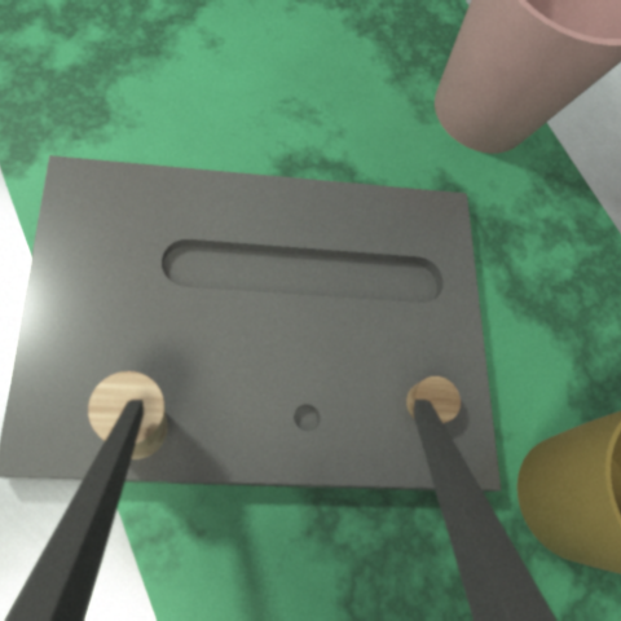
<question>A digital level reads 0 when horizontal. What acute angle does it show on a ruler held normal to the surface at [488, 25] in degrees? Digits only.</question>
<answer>8</answer>
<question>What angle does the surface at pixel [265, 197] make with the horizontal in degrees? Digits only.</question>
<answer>0</answer>
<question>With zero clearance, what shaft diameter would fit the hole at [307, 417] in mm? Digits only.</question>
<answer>11</answer>
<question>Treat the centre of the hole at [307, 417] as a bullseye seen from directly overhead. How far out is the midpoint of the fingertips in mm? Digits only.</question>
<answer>22</answer>
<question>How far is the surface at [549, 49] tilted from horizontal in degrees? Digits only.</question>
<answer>82</answer>
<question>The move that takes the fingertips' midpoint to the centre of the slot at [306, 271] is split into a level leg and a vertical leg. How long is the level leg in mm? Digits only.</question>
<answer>74</answer>
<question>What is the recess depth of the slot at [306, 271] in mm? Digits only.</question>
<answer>7</answer>
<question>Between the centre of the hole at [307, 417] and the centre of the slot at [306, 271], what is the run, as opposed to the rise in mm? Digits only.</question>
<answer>64</answer>
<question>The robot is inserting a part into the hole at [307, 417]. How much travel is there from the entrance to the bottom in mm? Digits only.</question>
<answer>6</answer>
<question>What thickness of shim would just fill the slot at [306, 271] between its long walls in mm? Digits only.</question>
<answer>22</answer>
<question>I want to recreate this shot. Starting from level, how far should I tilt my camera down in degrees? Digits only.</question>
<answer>67</answer>
